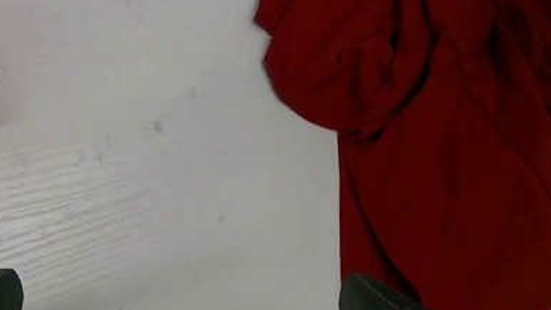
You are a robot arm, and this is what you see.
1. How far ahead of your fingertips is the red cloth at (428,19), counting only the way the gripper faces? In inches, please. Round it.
roughly 9 in
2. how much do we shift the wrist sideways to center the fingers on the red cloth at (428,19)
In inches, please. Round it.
6 in to the right
